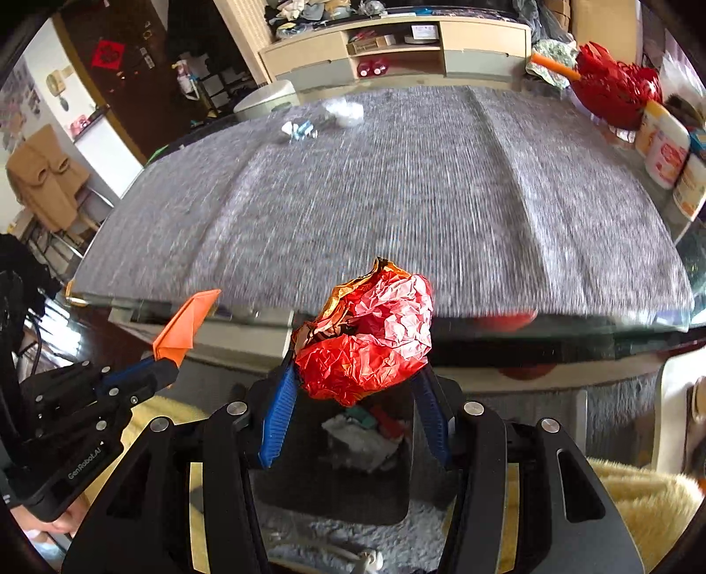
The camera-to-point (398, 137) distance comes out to eleven inches.
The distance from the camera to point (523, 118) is ten inches.
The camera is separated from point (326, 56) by forty-three inches.
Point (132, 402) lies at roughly four inches from the camera.
